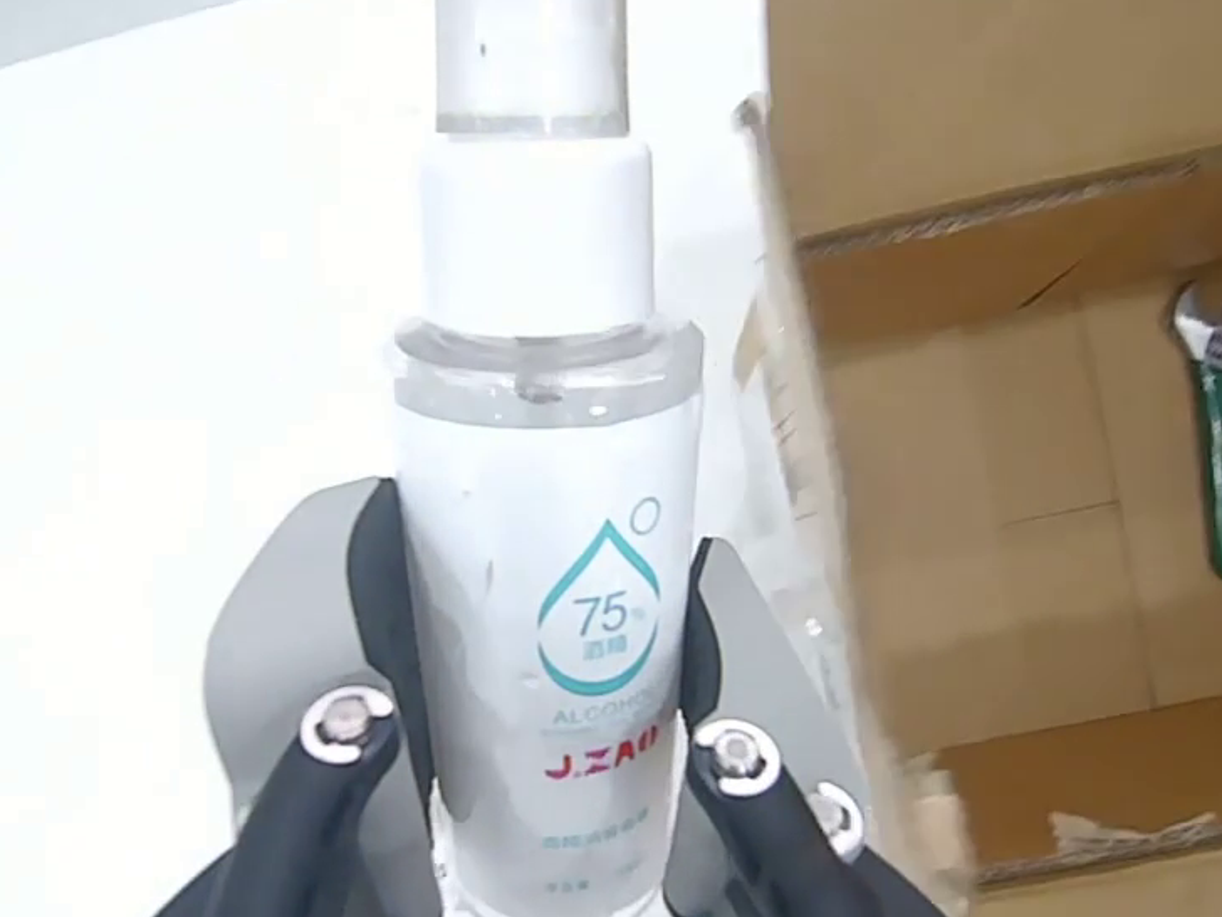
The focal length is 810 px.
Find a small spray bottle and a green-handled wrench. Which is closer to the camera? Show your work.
Small spray bottle: pixel (549, 403), depth: about 9.3 cm
Green-handled wrench: pixel (1212, 341), depth: about 36.5 cm
Comparison: 9.3 < 36.5
Answer: small spray bottle
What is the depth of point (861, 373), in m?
0.412
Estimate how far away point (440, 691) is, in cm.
11.6
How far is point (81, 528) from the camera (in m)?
0.474
